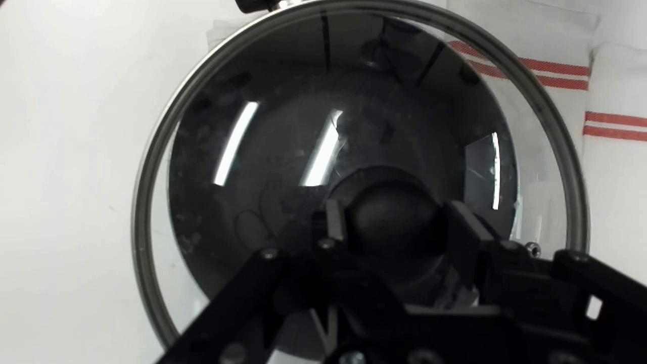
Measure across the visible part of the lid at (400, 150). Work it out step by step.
True size ~ 23.4 cm
Opposite edges: (137, 187), (565, 127)
Size in pixels = sqrt((565 - 137)**2 + (187 - 127)**2) = 432 px
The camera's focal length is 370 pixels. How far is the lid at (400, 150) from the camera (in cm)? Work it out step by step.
Depth = focal length * true size / size in pixels = 370 * 23.4 / 432 = 20.0 cm
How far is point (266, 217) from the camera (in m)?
0.216
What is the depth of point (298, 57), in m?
0.216
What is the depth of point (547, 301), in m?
0.093
